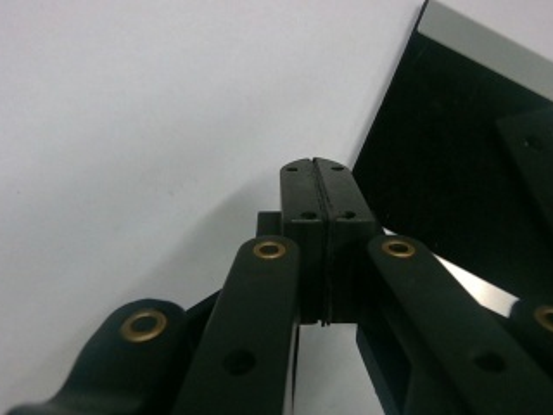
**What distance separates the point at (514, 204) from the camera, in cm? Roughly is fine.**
Maybe 13 cm.

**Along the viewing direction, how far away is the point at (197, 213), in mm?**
Looks like 116 mm.

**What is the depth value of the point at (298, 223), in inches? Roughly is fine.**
3 in from the camera.

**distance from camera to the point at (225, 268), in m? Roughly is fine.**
0.11 m or so.

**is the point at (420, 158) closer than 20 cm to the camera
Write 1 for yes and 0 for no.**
1

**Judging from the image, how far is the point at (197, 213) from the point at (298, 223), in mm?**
Around 49 mm.

